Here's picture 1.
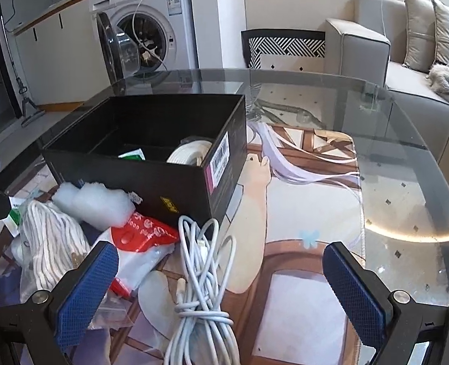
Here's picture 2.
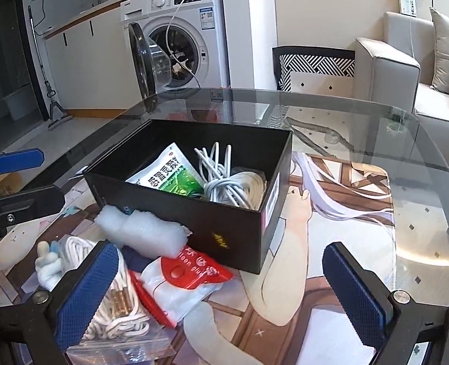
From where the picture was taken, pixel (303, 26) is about 1291 mm away.
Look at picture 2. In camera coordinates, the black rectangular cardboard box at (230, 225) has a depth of 171 mm.
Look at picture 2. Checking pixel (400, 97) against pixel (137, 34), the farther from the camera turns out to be pixel (137, 34).
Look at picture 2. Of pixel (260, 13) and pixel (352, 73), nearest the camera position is pixel (260, 13).
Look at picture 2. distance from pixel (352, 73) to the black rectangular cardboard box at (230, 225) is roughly 1585 mm
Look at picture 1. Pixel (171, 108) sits 259 mm from the camera.
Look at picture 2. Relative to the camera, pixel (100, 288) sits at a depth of 86 mm.
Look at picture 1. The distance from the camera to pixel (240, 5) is 1208 mm.
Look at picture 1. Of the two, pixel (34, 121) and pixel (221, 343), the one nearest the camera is pixel (221, 343).
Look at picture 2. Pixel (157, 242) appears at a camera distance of 186 mm.
